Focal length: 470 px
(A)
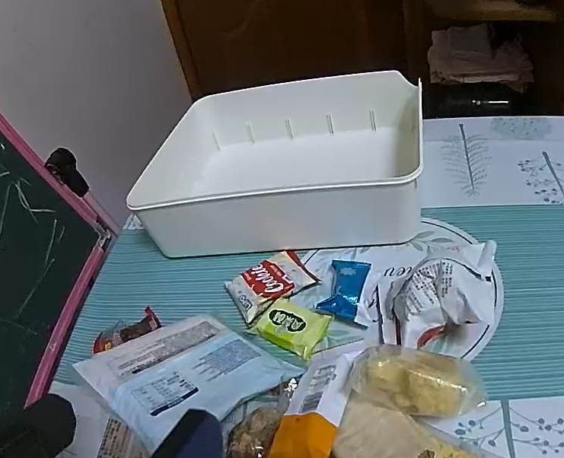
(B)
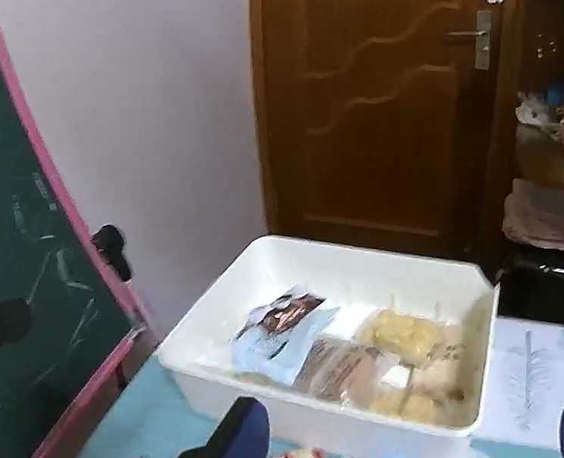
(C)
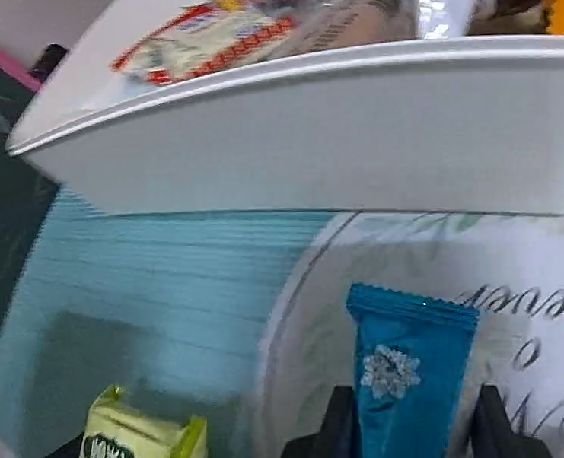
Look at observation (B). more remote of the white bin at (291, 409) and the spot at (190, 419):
the spot at (190, 419)
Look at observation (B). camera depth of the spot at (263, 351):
47 cm
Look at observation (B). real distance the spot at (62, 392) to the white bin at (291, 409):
48 cm
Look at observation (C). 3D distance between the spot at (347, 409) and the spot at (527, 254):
9 cm
